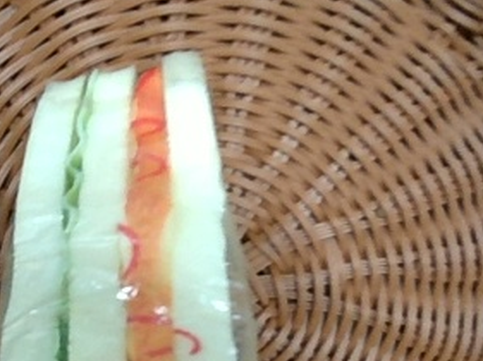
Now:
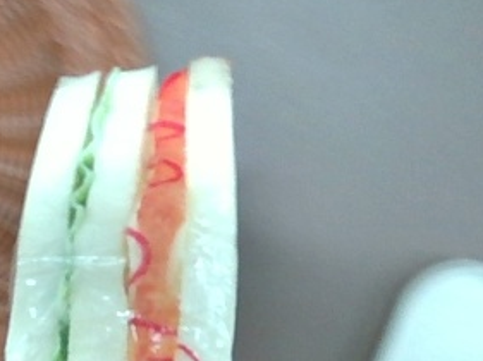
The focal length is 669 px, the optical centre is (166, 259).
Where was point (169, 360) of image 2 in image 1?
moved
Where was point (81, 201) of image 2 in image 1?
moved
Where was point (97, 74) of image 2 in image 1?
moved
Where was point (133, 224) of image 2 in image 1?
moved
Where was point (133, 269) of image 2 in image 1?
moved
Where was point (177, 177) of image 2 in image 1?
moved
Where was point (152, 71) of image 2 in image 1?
moved
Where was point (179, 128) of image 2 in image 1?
moved
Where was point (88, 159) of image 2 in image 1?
moved
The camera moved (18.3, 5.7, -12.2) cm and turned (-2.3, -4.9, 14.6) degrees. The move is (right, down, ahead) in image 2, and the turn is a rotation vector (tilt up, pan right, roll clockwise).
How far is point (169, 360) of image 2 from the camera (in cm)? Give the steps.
Match in image 1: it moved, so can't triangulate
Depth ≈ 13.4 cm
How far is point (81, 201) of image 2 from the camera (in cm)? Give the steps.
Match in image 1: it moved, so can't triangulate
Depth ≈ 15.5 cm
